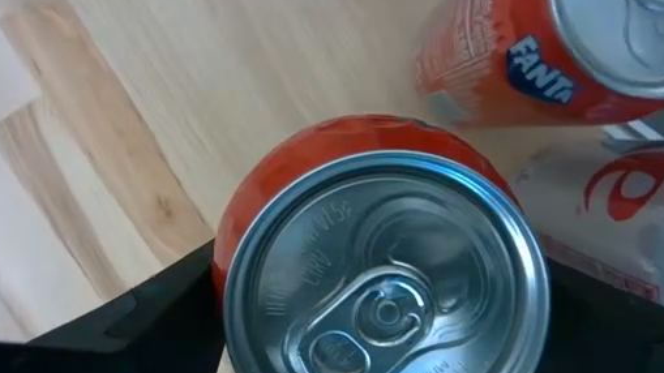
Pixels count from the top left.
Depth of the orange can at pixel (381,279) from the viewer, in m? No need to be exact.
about 0.08 m
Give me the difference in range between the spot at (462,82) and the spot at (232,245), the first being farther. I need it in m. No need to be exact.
about 0.06 m
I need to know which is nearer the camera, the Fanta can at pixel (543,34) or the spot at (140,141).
the Fanta can at pixel (543,34)
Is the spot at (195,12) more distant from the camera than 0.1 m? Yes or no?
yes
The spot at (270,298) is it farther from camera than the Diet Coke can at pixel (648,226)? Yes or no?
no
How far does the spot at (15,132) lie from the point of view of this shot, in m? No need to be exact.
about 0.25 m
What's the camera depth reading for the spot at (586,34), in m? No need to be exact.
about 0.09 m
